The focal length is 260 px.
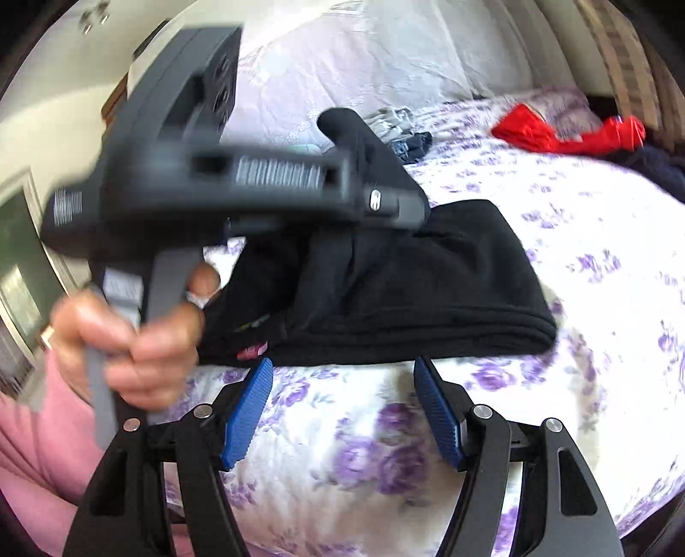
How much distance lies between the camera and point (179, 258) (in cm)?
9.0

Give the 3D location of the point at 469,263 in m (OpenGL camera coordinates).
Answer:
(0.083, 0.019, -0.160)

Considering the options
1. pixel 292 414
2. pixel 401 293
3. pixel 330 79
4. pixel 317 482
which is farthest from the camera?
pixel 330 79

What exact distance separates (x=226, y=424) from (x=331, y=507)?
60 millimetres

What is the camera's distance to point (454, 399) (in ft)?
0.26

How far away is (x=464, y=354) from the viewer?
11.8 centimetres

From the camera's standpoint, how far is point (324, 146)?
0.87 metres

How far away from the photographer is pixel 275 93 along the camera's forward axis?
29.45 inches

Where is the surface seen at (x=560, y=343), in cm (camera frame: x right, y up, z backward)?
(10.8, -2.6, -9.8)

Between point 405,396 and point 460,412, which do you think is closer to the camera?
point 460,412

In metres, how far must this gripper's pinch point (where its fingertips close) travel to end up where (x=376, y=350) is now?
0.02

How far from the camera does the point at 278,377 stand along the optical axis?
0.15 m

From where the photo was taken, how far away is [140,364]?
8.7 centimetres

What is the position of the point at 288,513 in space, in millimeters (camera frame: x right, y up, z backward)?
(-25, -100, -86)

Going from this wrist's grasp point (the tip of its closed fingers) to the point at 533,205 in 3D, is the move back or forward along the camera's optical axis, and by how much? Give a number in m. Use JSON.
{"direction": "forward", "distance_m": 0.094}

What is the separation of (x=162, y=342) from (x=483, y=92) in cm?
97.3

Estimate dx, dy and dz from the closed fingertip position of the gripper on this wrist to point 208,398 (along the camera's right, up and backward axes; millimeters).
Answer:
(-96, -38, -28)

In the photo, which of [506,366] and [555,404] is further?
[506,366]

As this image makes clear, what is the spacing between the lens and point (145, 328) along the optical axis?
0.09 m

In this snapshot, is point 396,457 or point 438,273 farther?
point 438,273

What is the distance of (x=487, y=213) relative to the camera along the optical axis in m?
0.20

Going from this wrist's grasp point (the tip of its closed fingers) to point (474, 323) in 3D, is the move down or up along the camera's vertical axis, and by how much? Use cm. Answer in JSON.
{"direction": "up", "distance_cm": 2.1}

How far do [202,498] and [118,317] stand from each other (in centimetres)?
8.5

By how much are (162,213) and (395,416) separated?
11.7cm

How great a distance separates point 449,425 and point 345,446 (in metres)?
0.05

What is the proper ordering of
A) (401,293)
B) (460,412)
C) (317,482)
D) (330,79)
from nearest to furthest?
(460,412) → (317,482) → (401,293) → (330,79)

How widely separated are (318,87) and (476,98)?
53.9 centimetres
